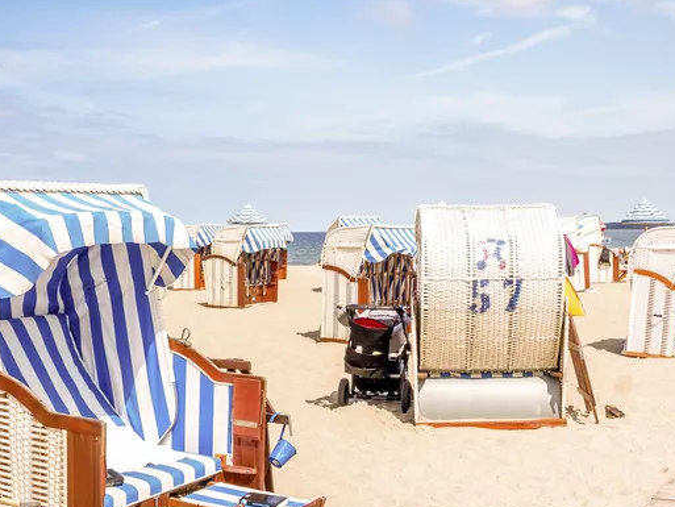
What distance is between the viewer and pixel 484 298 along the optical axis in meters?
11.7

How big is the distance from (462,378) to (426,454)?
188 centimetres

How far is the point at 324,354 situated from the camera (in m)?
18.0

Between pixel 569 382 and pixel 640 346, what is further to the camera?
pixel 640 346

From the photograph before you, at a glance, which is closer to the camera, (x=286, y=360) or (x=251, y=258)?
(x=286, y=360)

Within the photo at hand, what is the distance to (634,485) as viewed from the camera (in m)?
8.83

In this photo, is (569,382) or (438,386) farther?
(569,382)

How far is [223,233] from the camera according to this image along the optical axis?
1194 inches

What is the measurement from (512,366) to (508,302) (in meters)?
0.92

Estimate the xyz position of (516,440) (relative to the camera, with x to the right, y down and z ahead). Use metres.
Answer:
(2.23, 2.33, 10.88)

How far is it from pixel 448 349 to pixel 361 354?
1.63m

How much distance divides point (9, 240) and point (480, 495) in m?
4.98

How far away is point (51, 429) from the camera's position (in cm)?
569

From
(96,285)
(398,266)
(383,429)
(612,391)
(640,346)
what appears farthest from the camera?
(398,266)

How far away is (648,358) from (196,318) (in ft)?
43.7

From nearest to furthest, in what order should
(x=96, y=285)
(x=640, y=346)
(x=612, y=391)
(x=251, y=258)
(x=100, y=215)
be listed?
(x=100, y=215) < (x=96, y=285) < (x=612, y=391) < (x=640, y=346) < (x=251, y=258)

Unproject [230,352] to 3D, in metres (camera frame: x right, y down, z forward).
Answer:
(-2.16, 2.03, 18.52)

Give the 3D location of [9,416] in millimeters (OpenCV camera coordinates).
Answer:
(-2089, 1051, 5921)

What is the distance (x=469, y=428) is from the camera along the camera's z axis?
37.9 feet

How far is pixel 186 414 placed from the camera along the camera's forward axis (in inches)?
296

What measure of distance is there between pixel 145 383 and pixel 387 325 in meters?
5.71

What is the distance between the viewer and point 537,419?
37.8 ft

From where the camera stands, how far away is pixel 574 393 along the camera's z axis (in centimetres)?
1389
